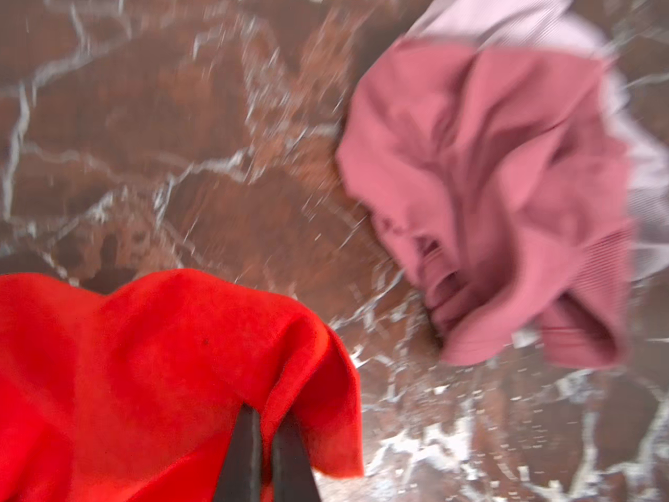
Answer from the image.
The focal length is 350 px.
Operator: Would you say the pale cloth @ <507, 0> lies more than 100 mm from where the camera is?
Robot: yes
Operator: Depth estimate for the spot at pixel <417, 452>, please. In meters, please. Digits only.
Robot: 0.273
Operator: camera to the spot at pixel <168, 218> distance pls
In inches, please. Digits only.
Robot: 8.6
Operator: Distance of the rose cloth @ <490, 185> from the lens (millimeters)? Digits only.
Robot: 222
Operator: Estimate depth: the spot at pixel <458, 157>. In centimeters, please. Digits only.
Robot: 24.4
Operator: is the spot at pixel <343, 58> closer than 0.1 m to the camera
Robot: no
